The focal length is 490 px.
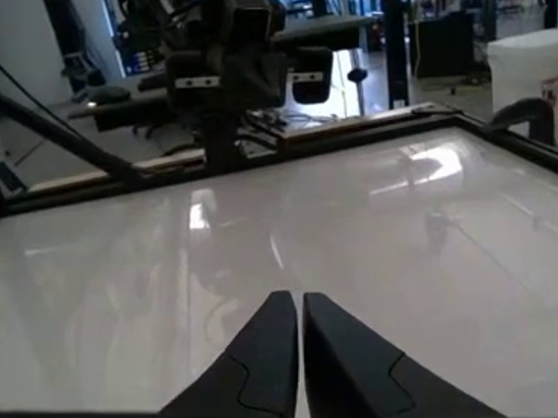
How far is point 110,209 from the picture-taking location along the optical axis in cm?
68.8

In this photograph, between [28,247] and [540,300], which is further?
[28,247]

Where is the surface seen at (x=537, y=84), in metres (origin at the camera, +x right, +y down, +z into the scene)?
(1.390, -0.671, 2.759)

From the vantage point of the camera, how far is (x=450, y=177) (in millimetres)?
602

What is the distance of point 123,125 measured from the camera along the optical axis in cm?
120.7

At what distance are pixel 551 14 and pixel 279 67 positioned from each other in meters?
4.566

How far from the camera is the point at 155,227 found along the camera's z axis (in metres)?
0.605

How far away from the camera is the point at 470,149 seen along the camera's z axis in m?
0.677

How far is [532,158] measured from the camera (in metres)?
0.610

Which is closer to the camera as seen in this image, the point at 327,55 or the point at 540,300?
the point at 540,300

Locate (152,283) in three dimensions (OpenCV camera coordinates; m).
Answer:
(-0.125, 0.073, 0.478)

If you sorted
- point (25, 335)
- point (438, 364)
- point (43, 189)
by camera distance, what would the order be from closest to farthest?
point (438, 364) < point (25, 335) < point (43, 189)

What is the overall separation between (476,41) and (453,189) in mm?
4779

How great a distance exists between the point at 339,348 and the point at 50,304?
1.518 feet

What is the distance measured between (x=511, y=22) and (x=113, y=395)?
518.6 centimetres

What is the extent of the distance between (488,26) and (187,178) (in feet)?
15.580

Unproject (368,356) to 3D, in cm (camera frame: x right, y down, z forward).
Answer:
(1.3, 2.2, 7.4)

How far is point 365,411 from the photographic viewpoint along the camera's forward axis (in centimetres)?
6.3

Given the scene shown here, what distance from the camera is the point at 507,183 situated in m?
0.564

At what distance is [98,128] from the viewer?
1187 mm

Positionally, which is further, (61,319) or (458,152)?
(458,152)

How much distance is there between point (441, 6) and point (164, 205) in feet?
15.555

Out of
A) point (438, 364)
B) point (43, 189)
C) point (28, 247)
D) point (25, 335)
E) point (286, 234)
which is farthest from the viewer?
point (43, 189)
